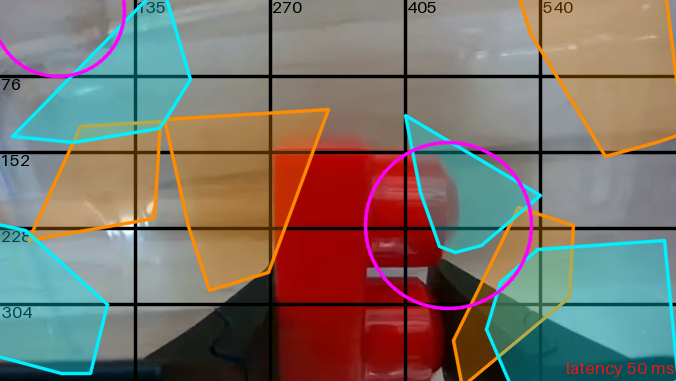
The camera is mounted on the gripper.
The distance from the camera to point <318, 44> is 0.117 meters.
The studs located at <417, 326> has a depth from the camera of 0.085 meters.
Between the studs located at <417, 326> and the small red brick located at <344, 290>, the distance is 0.020 meters.
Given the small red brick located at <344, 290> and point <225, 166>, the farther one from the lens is point <225, 166>.
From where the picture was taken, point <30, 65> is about 0.119 meters away.
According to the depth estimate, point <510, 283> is 0.134 meters from the camera.
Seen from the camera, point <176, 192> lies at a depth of 0.128 meters.
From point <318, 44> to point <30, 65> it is 0.089 meters.
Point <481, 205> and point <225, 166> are 0.082 meters apart.
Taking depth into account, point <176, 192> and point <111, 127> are 0.028 meters apart.
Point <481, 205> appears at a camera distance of 0.128 meters.
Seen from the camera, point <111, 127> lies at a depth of 0.123 meters.
